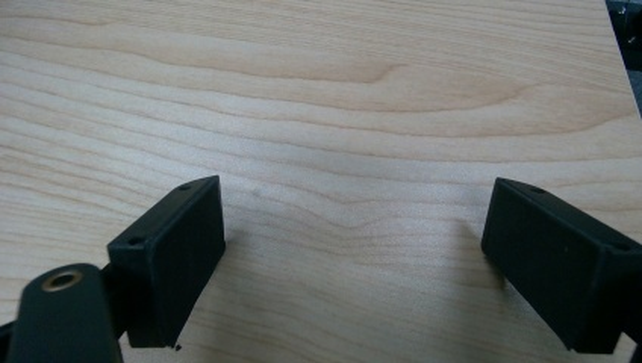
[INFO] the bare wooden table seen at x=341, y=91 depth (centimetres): 15
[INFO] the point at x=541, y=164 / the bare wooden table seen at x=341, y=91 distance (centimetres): 9
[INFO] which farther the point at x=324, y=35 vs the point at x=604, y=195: point at x=324, y=35
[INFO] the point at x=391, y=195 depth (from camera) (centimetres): 13
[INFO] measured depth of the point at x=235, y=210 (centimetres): 13
